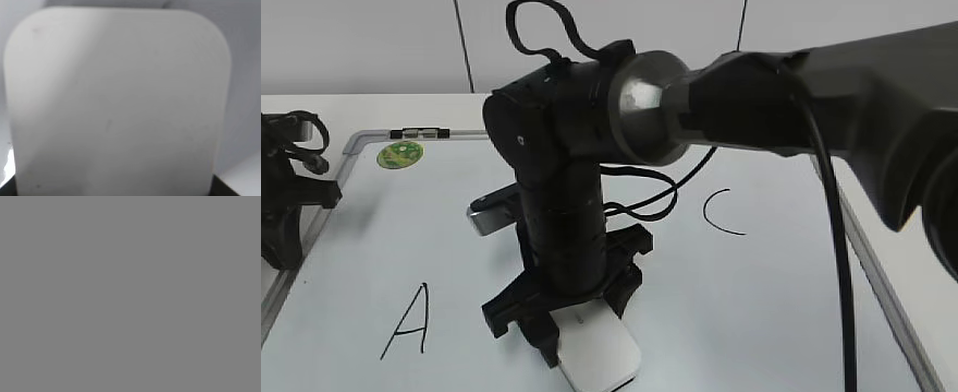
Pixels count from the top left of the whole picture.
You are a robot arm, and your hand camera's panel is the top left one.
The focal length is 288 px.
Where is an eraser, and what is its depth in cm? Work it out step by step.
Location: (113, 138)
Endpoints: (12, 140), (217, 140)
Size in pixels = 217 - 12 = 205 px
True size ≈ 5.9 cm
Depth = focal length * true size / size in pixels = 288 * 5.9 / 205 = 8.3 cm
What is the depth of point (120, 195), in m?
0.09
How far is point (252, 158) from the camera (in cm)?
12.8
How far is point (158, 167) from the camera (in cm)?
8.5
